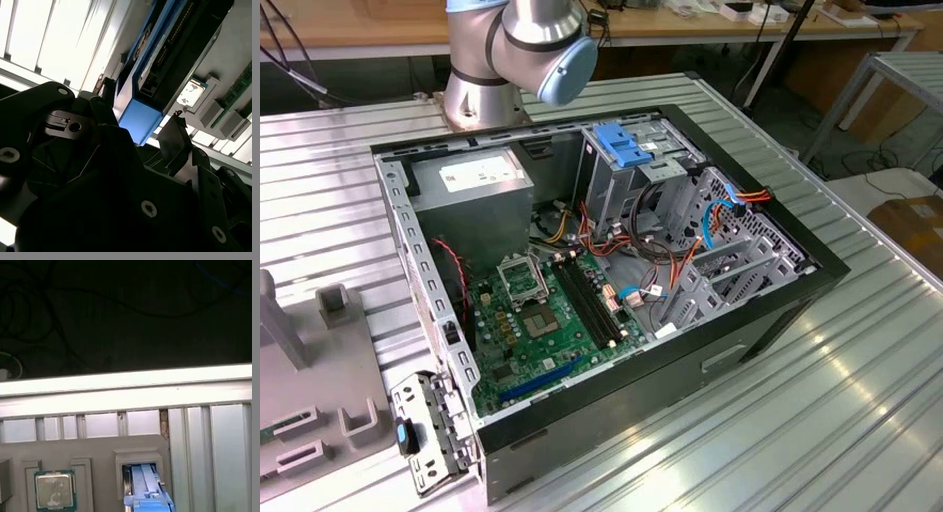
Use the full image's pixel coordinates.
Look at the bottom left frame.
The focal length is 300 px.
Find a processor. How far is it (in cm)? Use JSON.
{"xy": [55, 490], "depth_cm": 26.8}
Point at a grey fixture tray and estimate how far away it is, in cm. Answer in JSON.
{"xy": [104, 451], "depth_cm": 27.9}
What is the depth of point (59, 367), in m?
1.105
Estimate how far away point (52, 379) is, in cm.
28.7
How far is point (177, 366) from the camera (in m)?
1.096
